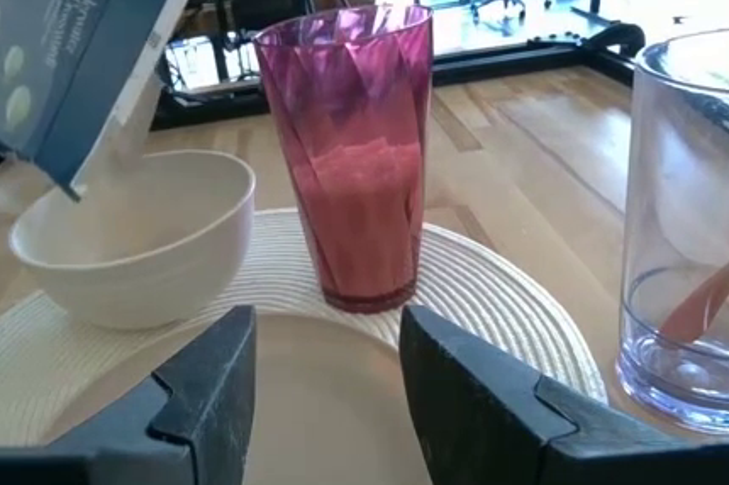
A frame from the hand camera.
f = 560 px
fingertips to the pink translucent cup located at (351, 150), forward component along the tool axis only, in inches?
6.6 in from the fingertips.
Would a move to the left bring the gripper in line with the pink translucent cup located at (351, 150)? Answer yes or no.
No.
